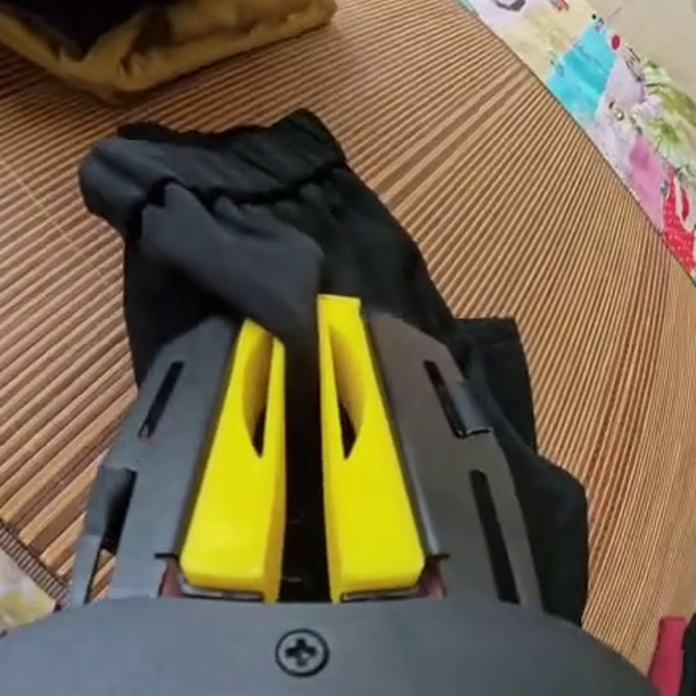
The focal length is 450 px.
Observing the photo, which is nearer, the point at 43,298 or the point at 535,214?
the point at 43,298

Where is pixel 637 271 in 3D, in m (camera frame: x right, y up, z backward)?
(0.344, 0.083, -0.466)

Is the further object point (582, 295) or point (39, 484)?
point (582, 295)

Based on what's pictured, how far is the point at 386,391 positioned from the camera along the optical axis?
9.1cm

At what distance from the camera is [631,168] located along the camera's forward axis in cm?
56.5

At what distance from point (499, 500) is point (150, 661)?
0.190ft

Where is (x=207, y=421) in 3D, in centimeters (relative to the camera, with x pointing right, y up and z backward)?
(-2.6, -1.4, -8.0)

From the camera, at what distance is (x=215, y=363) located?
0.300 feet

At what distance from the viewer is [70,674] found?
0.129 ft

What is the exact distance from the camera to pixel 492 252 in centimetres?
34.6

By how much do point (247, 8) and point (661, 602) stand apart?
632mm

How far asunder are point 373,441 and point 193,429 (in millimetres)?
33

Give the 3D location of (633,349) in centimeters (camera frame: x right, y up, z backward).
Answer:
(29.2, -0.6, -41.1)

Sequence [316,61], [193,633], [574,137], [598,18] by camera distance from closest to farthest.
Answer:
[193,633] < [316,61] < [574,137] < [598,18]

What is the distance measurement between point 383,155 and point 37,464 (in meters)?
0.30

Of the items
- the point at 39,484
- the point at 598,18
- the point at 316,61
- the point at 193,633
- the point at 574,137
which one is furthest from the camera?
the point at 598,18

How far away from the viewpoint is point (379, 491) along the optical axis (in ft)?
0.24

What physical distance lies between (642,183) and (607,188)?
144 millimetres

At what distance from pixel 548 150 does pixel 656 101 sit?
1.866 ft

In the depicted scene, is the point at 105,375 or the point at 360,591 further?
the point at 105,375

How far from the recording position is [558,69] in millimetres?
552

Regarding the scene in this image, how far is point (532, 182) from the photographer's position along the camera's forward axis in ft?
1.34

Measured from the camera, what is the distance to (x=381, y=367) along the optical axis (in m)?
0.10
